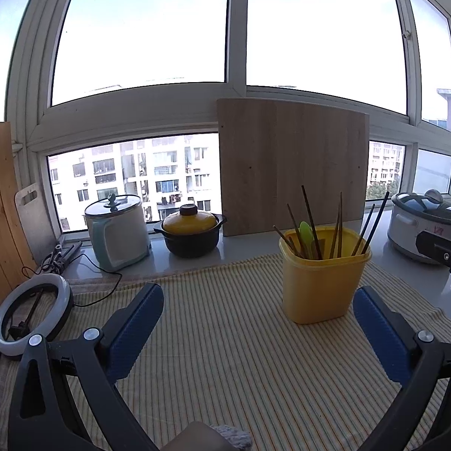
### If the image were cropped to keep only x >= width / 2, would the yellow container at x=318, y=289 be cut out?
No.

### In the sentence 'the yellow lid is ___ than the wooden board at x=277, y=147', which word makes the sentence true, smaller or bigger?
Smaller.

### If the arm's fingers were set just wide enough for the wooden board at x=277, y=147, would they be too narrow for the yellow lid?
No.

